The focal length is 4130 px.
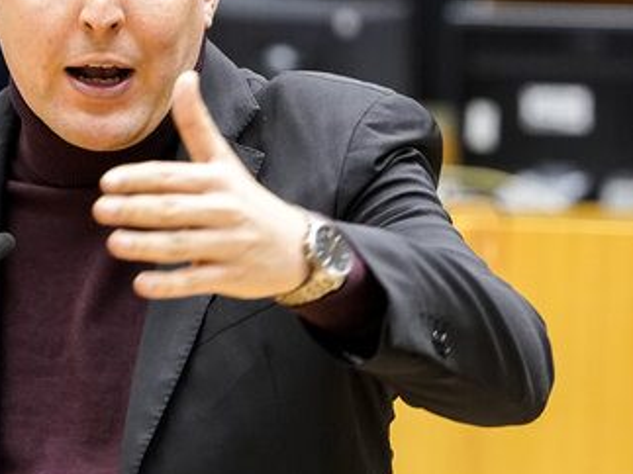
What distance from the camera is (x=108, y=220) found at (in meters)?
2.35

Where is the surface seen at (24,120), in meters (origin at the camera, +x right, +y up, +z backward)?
(-0.23, 0.09, -3.29)

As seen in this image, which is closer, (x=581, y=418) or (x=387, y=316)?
(x=387, y=316)

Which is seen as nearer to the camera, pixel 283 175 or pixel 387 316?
pixel 387 316

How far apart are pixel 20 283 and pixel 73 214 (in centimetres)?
7

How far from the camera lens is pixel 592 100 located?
879cm

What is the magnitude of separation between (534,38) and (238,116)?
5728mm

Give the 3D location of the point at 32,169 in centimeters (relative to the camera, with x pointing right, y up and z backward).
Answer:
(-23, 5, -328)

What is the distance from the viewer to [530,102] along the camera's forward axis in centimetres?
882

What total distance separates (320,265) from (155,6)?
485 millimetres

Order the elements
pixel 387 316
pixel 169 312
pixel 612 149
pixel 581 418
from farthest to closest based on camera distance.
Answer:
pixel 612 149 → pixel 581 418 → pixel 169 312 → pixel 387 316

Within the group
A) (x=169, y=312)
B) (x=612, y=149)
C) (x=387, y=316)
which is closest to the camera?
(x=387, y=316)

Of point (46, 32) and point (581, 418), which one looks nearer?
point (46, 32)

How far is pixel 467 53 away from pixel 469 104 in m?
0.11

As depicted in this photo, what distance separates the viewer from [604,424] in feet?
17.0

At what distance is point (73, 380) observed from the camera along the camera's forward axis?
3124 millimetres

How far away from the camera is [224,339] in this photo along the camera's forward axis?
9.83ft

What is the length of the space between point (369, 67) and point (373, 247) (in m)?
5.36

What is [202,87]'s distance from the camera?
313cm

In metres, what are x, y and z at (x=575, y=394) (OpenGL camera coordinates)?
(0.32, -0.20, -5.21)

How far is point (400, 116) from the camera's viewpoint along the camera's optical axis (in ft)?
10.1

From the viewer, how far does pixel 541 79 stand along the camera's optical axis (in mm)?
8799

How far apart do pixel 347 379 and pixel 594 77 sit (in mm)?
5808
